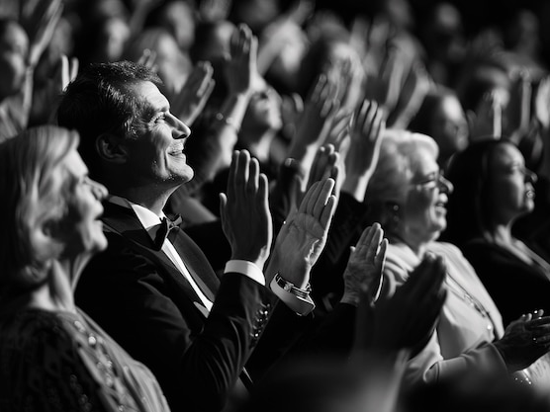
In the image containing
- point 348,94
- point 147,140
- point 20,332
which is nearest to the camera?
point 20,332

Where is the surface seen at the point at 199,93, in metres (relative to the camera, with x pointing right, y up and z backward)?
(-0.25, 0.37, -6.95)

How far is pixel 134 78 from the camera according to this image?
4969mm

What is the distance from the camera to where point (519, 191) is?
765 cm

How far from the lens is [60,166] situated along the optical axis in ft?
12.5

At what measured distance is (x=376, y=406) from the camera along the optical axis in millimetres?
2536

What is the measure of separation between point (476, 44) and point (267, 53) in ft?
13.1

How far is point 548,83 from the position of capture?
11525mm

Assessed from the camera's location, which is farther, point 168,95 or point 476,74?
point 476,74

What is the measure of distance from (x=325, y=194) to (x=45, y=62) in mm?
6317

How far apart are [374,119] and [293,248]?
1.71 metres

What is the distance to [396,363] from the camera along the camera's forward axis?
141 inches

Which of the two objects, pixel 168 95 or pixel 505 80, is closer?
pixel 168 95

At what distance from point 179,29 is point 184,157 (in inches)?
302

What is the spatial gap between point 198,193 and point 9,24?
1.45 metres

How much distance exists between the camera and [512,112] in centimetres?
990

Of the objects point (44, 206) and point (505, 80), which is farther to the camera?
point (505, 80)

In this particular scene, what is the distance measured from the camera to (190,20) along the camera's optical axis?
43.4ft

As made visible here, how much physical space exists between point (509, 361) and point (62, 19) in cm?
746

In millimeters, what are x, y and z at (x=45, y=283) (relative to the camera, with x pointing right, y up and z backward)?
(-409, -138, -3791)

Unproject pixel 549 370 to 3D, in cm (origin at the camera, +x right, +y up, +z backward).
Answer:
(86, -51, -662)

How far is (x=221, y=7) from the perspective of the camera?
49.4 ft

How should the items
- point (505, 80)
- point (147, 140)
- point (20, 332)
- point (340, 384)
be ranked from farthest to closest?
point (505, 80) > point (147, 140) > point (20, 332) > point (340, 384)
